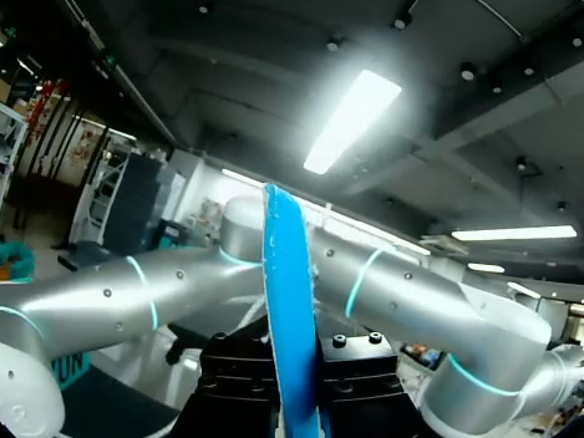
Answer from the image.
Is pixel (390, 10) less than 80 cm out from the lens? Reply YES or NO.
NO
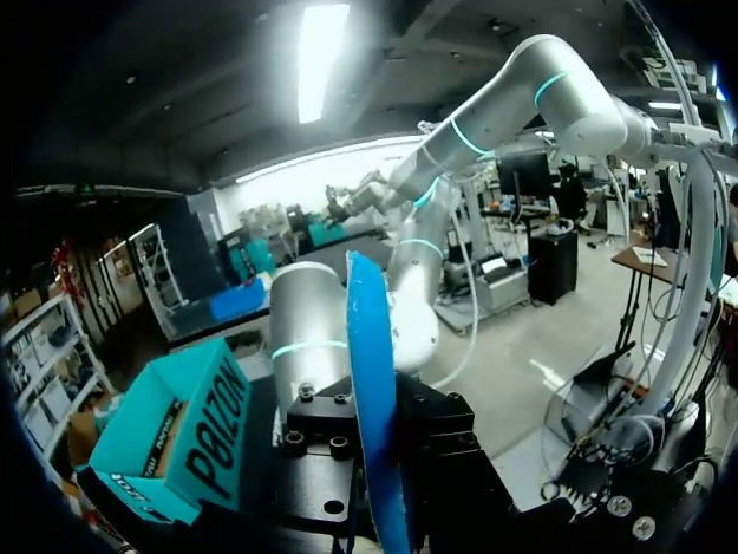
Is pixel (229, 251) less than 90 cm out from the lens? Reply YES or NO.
NO
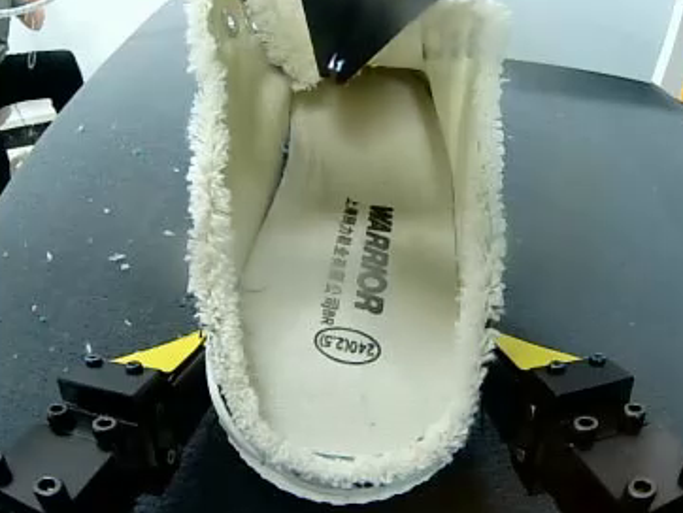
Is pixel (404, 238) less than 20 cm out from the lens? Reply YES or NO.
YES
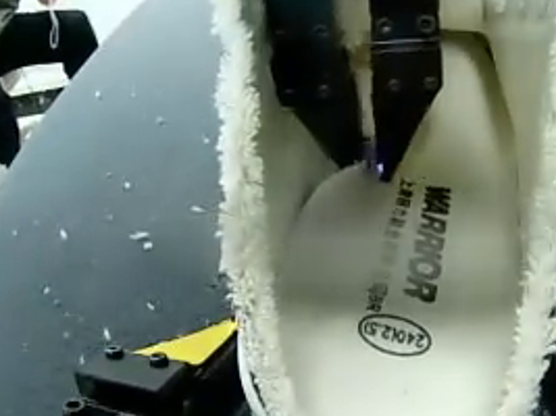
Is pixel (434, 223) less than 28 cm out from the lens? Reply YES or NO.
YES
